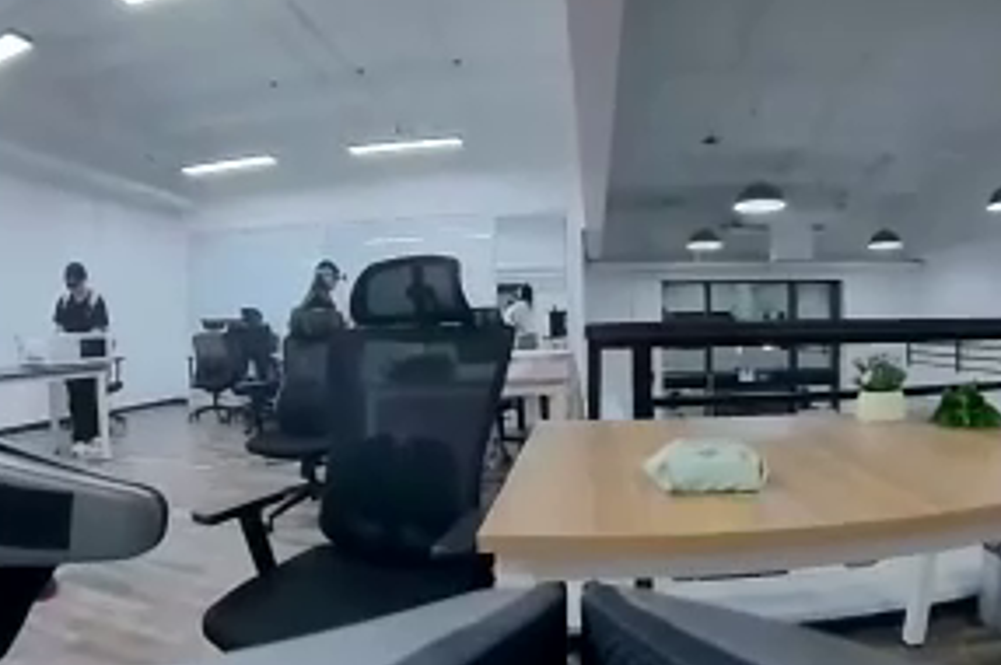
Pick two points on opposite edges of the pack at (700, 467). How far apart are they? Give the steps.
Actual size ≈ 17.6 cm
Opposite edges: (645, 467), (761, 467)
Size in pixels = 761 - 645 = 116 px
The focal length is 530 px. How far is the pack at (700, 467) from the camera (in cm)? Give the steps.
Depth = focal length * actual size / size in pixels = 530 * 17.6 / 116 = 80.4 cm
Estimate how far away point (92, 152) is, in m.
4.577
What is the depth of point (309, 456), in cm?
257.1
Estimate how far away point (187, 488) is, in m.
3.048
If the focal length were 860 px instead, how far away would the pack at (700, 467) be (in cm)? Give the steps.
Depth = focal length * actual size / size in pixels = 860 * 17.6 / 116 = 130.5 cm
